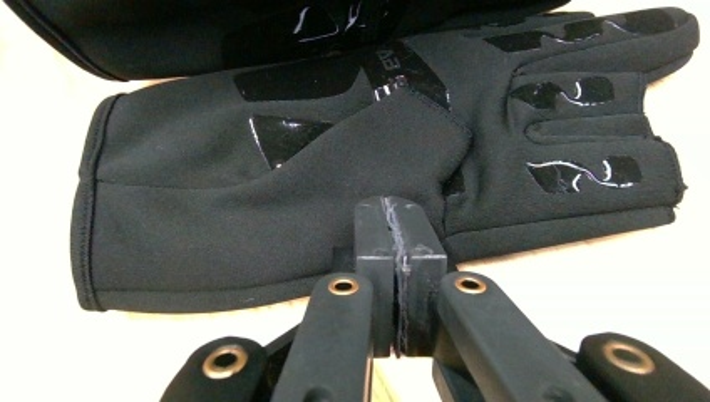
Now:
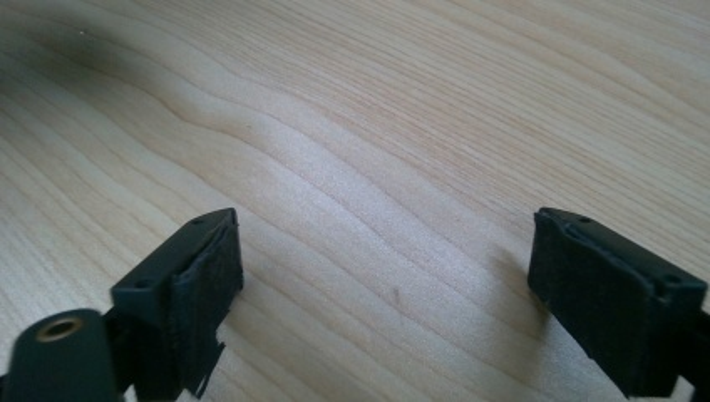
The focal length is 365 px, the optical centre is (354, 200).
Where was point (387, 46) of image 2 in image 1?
out of view
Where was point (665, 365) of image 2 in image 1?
on the gripper
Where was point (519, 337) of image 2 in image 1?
out of view
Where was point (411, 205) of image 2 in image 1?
out of view
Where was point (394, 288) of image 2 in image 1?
out of view
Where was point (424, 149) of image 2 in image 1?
out of view
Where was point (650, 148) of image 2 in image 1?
out of view
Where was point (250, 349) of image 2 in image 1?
out of view
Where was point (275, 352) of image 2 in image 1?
out of view
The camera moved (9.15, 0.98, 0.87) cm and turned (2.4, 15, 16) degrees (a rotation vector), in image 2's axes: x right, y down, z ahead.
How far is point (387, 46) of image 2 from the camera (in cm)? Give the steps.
In image 1: out of view, so can't triangulate
Depth ≈ 14.9 cm
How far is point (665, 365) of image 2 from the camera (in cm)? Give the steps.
In image 1: it moves with the camera, so can't triangulate
Depth ≈ 5.8 cm
